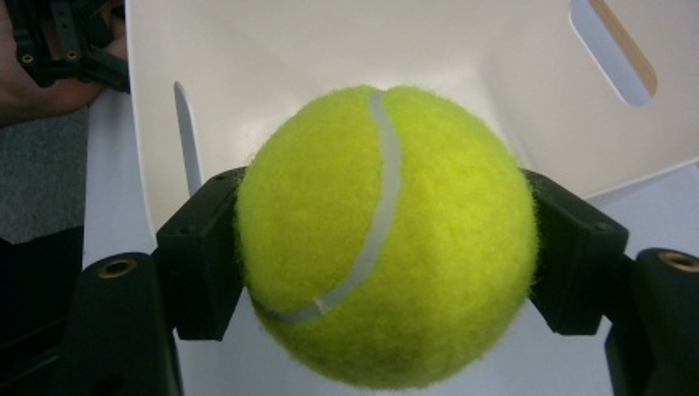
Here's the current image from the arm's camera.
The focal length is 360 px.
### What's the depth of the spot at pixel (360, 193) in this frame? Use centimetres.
6.3 centimetres

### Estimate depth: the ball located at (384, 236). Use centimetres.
6.2 centimetres

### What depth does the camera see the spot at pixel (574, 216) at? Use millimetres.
76 millimetres

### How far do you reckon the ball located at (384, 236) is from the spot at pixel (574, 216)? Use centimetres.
4.5 centimetres

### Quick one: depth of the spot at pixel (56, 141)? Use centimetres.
115.3 centimetres

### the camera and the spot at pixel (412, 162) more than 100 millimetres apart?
Nope

